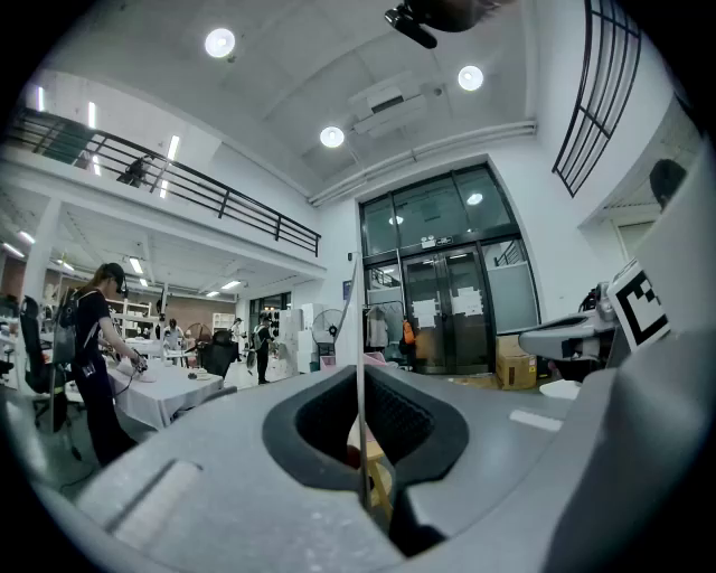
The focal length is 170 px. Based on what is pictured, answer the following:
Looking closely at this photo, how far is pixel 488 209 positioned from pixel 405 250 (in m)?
2.049

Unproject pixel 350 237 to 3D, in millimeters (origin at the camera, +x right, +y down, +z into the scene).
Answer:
(-146, -1181, 4152)

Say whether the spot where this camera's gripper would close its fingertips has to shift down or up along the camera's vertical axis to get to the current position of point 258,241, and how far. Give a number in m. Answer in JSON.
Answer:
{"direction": "up", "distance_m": 0.866}

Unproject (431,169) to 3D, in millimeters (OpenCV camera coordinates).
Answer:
(1754, -2707, 3322)

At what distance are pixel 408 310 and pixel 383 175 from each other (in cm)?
343.8

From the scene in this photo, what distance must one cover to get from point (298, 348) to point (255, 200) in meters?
3.526

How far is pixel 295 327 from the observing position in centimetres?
401.5

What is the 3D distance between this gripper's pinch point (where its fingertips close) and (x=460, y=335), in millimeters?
3477

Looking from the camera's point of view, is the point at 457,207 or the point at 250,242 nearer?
the point at 250,242

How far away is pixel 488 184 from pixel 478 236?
1435 millimetres

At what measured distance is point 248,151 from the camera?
290.6 centimetres

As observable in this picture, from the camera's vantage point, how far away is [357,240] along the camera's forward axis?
13.428 feet

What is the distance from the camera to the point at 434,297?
3211mm

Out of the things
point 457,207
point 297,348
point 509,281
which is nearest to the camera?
point 509,281

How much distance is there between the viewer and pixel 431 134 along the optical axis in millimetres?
3146

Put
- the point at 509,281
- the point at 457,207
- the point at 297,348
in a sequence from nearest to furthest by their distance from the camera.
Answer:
the point at 509,281 < the point at 457,207 < the point at 297,348

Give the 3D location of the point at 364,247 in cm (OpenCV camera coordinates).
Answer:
(19.5, -94.2, 424.8)

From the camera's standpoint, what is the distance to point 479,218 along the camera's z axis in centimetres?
296.6

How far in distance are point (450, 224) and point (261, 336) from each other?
484.8 centimetres

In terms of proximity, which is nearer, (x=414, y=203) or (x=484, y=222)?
(x=484, y=222)

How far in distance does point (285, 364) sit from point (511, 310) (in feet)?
17.252

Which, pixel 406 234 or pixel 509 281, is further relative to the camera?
pixel 406 234

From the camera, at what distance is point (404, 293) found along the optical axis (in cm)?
348.1

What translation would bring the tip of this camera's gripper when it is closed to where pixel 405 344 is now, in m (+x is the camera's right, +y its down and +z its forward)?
(0.869, 1.014, 2.752)

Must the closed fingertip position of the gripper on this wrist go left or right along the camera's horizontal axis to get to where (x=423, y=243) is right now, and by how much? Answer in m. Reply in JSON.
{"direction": "right", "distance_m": 1.423}

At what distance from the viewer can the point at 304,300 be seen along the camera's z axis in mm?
4660

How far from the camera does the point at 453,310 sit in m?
2.978
